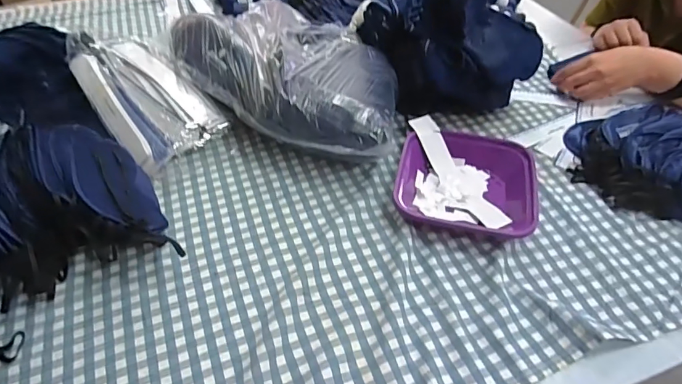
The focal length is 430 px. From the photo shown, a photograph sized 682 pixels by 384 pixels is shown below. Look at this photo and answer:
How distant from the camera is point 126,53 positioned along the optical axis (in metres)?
0.705

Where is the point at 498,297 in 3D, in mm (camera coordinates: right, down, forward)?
(180, 121, 496)

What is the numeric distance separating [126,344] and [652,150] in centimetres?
71.7

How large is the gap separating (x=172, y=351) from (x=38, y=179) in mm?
271

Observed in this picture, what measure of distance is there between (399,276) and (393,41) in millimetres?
387

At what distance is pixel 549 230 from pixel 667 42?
750 mm

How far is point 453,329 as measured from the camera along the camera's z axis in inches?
18.65

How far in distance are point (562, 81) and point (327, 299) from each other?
0.600 m

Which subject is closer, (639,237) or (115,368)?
(115,368)

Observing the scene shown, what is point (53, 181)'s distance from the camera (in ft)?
1.738

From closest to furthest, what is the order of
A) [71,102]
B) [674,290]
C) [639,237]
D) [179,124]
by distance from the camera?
[674,290] < [639,237] < [179,124] < [71,102]

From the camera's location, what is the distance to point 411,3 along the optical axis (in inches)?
26.53

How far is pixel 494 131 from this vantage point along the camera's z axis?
722mm

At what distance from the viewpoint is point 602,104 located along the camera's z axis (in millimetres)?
780

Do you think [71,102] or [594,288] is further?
[71,102]

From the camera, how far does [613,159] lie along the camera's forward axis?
24.89 inches

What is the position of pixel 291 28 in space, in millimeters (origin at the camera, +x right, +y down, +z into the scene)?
(-78, -258, 686)

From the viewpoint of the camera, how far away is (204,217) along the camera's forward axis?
0.594 meters

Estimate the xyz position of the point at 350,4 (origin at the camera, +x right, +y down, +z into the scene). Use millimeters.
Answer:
(19, -365, 844)

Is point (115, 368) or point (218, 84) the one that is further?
point (218, 84)

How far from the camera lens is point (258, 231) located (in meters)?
0.575

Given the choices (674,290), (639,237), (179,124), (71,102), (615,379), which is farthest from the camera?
(71,102)

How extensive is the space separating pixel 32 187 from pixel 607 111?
35.28 inches
